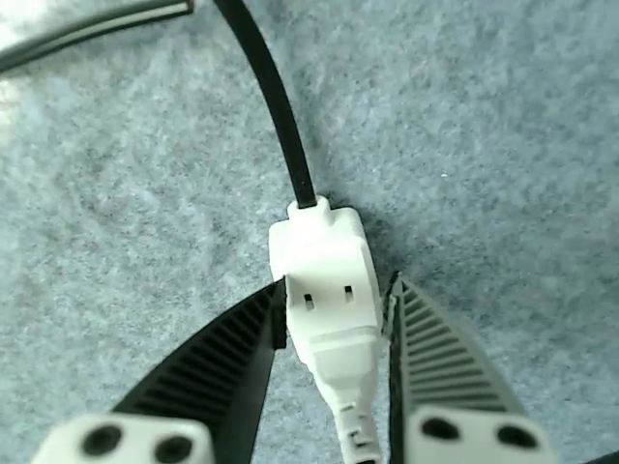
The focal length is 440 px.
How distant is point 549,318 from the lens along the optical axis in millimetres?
163

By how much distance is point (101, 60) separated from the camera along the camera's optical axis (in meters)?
0.105

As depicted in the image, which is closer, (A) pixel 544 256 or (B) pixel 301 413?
(A) pixel 544 256

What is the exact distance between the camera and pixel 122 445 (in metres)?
0.071

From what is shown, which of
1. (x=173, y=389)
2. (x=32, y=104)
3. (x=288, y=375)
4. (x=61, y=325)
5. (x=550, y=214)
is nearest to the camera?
(x=173, y=389)

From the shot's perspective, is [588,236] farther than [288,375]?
No

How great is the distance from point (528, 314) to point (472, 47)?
0.336ft

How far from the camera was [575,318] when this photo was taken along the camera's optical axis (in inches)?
6.45

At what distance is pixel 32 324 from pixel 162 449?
0.115 metres

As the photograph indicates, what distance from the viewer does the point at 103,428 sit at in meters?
0.074

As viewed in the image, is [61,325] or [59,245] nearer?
[59,245]

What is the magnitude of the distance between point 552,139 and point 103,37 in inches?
4.62

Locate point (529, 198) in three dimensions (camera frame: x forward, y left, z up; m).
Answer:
(0.131, -0.066, 0.010)

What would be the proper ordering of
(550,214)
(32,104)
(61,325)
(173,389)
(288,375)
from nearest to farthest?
(173,389) → (32,104) → (550,214) → (61,325) → (288,375)

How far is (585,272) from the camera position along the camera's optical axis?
0.150 metres

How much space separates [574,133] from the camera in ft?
0.389

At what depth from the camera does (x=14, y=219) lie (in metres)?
0.132

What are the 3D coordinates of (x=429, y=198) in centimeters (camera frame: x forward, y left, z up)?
(13.0, -3.6, 1.0)

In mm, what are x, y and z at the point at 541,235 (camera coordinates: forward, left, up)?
(139, -73, -1)

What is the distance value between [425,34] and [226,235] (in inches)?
3.10

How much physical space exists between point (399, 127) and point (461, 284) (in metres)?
0.064

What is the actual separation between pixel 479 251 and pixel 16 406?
0.200m

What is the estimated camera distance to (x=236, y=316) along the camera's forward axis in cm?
11.2
